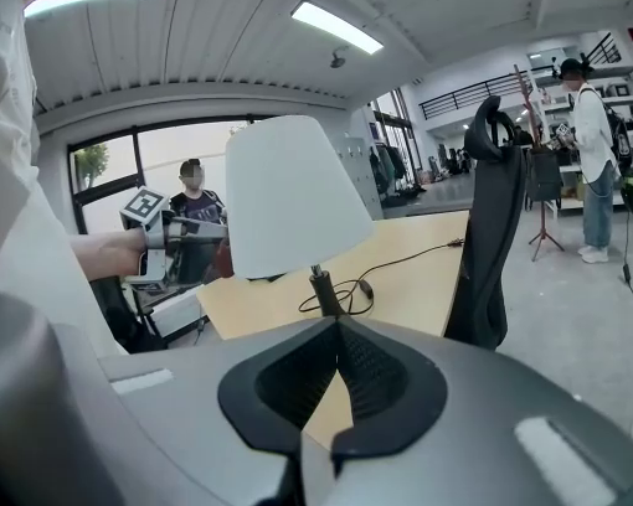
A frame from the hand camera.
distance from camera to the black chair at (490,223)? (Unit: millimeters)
About 353 mm
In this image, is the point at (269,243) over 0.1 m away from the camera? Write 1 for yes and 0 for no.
1
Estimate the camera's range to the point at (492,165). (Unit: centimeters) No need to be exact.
About 35 cm
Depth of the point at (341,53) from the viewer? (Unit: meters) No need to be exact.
About 1.70 m
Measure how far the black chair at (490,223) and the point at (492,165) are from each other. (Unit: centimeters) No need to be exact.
About 18 cm
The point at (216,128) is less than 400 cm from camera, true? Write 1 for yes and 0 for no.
1
